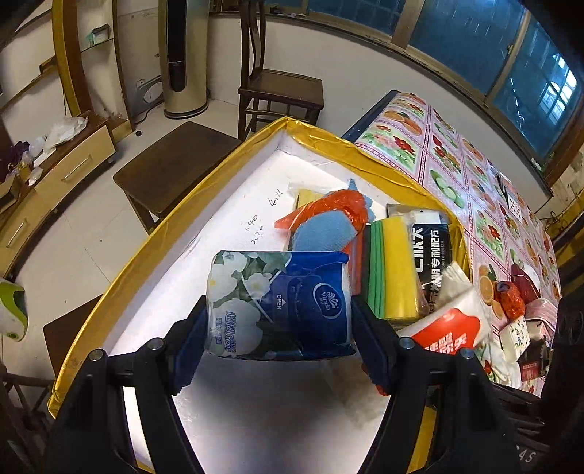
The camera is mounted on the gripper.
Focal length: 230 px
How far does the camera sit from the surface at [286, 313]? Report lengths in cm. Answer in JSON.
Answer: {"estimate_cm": 9.9}
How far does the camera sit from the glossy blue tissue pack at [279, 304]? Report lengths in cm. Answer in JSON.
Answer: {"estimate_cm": 10.0}
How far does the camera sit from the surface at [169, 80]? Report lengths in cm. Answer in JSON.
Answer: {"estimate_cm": 120.8}
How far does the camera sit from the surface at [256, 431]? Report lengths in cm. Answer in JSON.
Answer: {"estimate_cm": 10.4}
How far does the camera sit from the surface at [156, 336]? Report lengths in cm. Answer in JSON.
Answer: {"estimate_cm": 12.2}
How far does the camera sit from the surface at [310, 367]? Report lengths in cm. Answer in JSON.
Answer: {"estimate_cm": 13.3}
